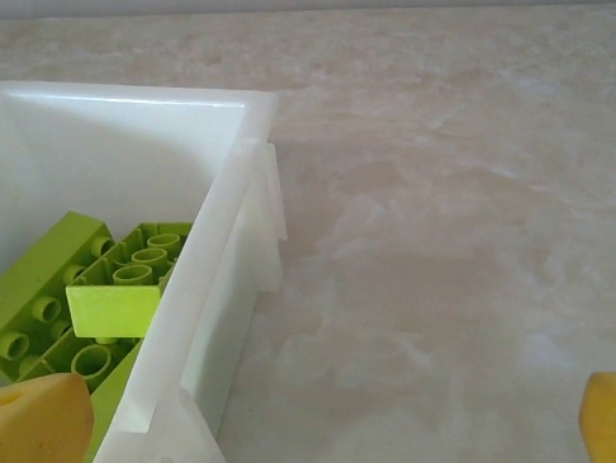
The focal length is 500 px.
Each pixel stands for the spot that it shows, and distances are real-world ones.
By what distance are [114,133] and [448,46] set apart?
261mm

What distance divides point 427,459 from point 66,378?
0.126 m

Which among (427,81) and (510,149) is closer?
(510,149)

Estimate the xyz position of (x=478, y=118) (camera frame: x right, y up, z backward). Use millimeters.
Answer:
(105, 69, -299)

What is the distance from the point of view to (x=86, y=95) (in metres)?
0.194

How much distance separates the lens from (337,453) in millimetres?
173

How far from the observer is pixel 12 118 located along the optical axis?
20.3 cm

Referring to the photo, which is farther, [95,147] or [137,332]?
[95,147]

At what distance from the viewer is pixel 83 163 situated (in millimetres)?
217

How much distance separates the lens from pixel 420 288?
0.713ft

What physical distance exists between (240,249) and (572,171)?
0.188 meters

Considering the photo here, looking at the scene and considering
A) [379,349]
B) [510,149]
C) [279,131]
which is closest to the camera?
[379,349]

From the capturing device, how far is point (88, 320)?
0.170 m

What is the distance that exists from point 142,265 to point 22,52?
0.318 m

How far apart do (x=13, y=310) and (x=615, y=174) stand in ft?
0.933

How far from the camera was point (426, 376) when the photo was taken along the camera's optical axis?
0.190 metres

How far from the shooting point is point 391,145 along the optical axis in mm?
287

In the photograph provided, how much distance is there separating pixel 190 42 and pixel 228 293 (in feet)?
0.951

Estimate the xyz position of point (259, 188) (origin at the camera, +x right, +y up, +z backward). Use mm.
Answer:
(-16, 15, -169)

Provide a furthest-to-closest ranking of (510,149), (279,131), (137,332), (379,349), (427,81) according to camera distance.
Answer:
(427,81) > (279,131) > (510,149) > (379,349) > (137,332)

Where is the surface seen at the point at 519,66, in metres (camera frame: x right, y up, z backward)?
(0.148, 0.115, -0.335)

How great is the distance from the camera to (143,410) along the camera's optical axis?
0.107 meters
